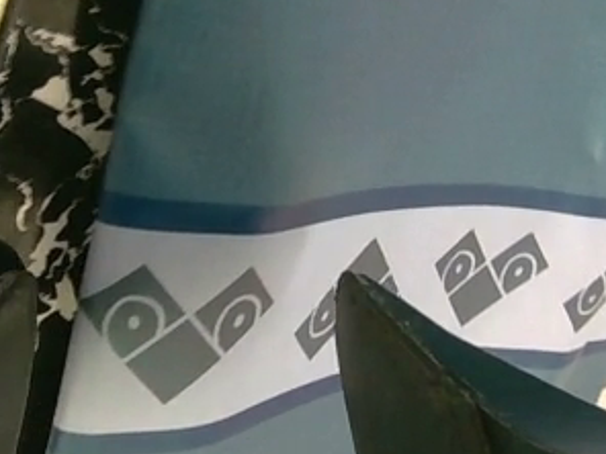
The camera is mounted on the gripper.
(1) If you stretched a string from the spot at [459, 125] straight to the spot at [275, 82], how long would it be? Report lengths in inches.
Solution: 2.4in
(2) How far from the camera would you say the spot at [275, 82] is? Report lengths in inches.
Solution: 5.9in
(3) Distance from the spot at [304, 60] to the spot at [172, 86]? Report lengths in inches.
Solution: 1.1in
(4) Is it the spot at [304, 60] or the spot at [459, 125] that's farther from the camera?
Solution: the spot at [459, 125]
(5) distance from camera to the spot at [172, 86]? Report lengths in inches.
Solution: 5.3in
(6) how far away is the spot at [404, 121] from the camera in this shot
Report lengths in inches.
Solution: 7.1in
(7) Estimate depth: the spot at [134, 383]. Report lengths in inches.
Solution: 6.2in
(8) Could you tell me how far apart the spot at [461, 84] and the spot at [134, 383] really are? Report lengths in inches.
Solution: 3.9in
